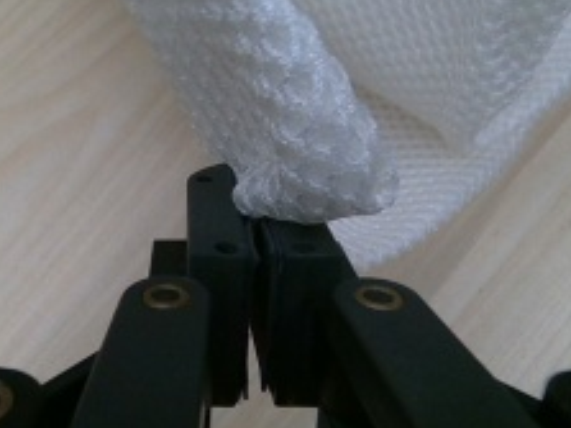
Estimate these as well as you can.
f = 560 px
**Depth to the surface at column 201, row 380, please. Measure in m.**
About 0.060 m

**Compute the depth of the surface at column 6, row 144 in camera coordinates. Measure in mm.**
About 181 mm

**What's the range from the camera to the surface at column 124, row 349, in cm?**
About 6.3 cm

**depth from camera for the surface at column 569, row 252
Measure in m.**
About 0.177 m

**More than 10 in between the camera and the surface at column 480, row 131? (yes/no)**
No

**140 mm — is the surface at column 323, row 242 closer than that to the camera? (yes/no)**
Yes

